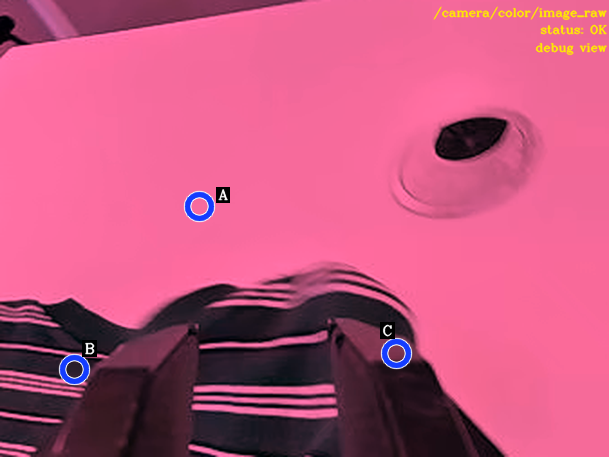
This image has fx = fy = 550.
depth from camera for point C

7.8cm

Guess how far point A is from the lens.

32.5cm

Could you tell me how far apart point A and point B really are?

11.4cm

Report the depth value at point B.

28.1cm

